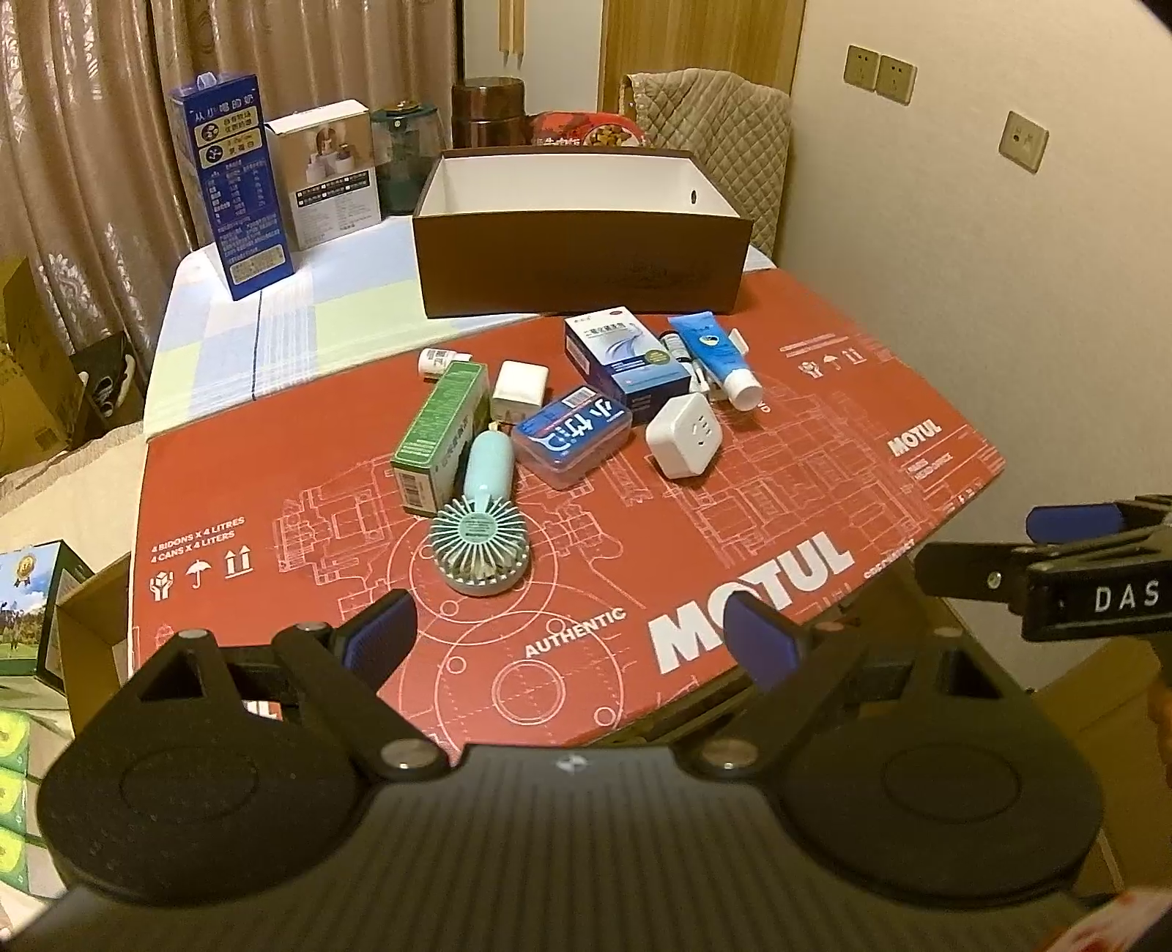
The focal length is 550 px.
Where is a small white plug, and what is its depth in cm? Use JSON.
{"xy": [685, 431], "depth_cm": 39.7}
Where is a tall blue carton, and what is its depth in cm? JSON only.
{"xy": [217, 124], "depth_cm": 42.4}
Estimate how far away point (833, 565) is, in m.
0.371
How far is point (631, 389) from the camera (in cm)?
43.3
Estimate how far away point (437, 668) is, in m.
0.312
